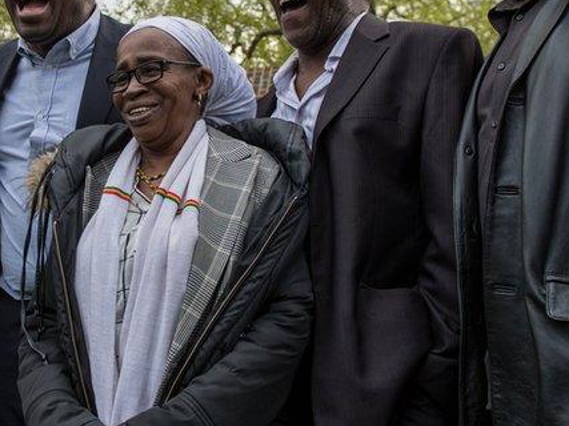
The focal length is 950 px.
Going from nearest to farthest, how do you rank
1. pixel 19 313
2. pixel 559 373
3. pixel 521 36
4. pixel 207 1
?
pixel 559 373 < pixel 521 36 < pixel 19 313 < pixel 207 1

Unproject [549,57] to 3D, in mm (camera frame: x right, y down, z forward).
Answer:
(638, -379, 2408)

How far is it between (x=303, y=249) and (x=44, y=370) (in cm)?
81

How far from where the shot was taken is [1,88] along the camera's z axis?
350 centimetres

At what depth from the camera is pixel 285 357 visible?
2.57 metres

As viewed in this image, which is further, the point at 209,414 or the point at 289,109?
the point at 289,109

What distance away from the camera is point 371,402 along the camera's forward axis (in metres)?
2.61

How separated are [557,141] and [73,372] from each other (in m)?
1.38

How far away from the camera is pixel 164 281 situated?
2.54 meters

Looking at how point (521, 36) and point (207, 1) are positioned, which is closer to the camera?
point (521, 36)

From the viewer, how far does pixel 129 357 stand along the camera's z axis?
2.49 metres

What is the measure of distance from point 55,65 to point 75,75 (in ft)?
0.32

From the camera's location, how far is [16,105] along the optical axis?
3.52 meters

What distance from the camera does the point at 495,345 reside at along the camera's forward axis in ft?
7.91

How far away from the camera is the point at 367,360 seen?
2.64 m

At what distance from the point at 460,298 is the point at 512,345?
0.24 metres

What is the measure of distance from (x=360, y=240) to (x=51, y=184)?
3.02ft

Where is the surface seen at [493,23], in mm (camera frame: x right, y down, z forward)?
(598, -549, 2834)

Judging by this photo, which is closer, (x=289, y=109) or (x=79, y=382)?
(x=79, y=382)

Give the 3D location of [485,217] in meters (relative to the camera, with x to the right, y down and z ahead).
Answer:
(0.50, 0.01, 2.46)

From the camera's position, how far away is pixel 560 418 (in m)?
2.21

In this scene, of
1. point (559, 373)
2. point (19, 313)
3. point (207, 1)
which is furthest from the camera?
point (207, 1)

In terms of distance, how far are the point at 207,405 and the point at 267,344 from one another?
0.24m
